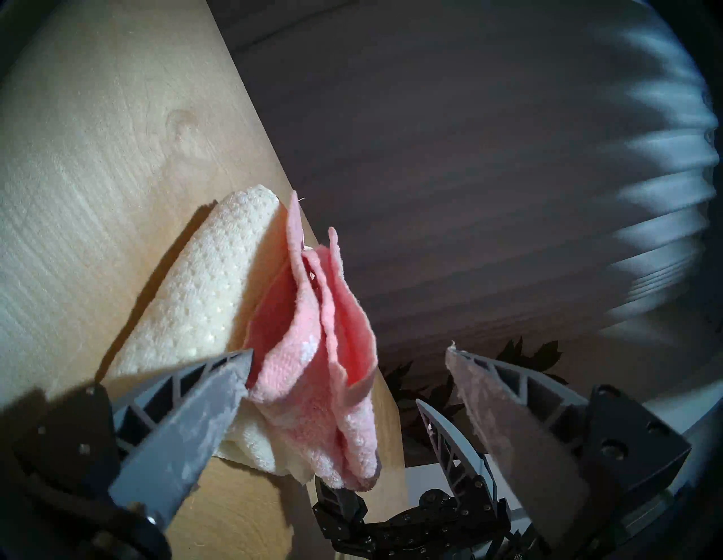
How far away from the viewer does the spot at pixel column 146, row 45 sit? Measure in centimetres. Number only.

15.8

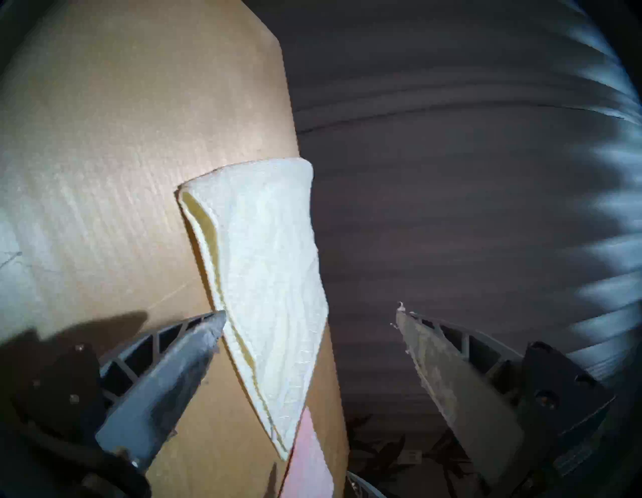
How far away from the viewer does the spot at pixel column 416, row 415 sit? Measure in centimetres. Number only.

134.2

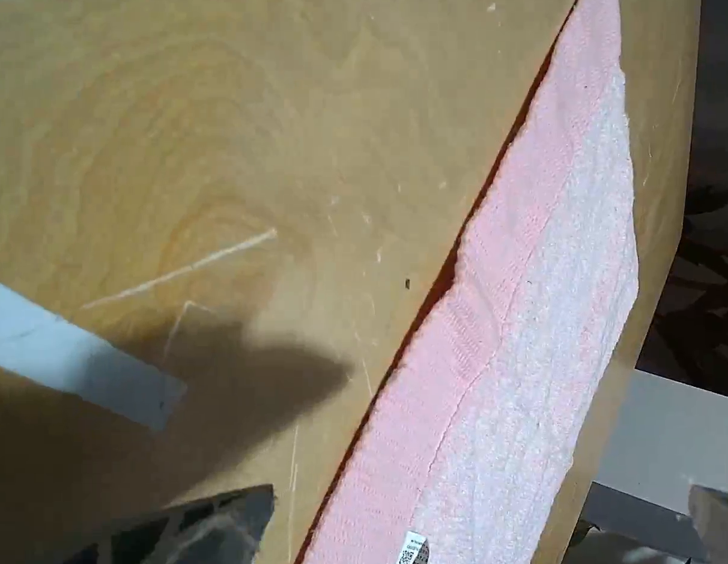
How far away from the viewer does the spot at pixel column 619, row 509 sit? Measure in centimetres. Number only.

95.7

